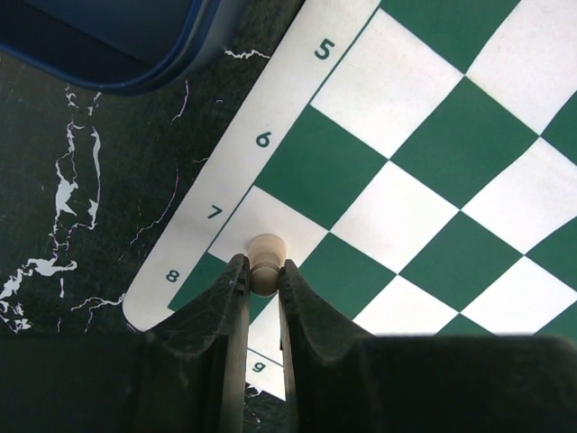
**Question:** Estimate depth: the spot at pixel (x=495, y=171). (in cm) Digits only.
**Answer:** 15.0

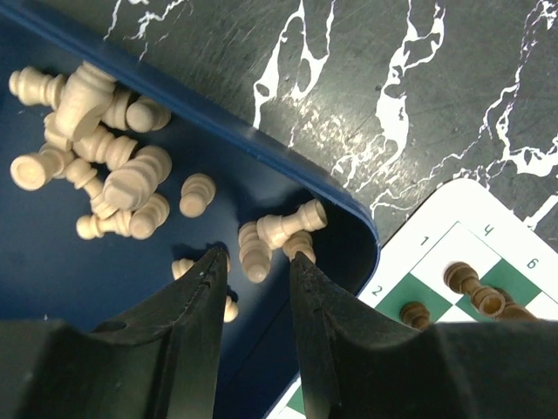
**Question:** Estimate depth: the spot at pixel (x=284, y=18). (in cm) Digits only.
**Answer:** 16.4

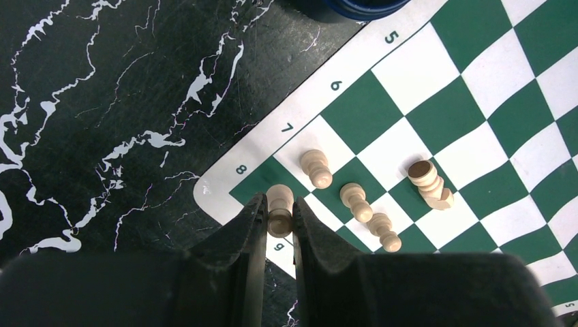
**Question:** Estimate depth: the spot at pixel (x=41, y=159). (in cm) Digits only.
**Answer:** 16.6

